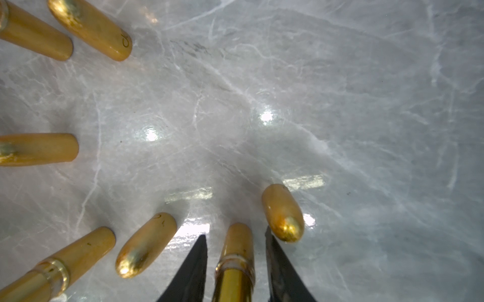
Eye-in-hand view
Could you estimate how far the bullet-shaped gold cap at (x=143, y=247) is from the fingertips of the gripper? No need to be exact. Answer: The gap between the jaw tips and the bullet-shaped gold cap at (x=143, y=247) is about 5 cm.
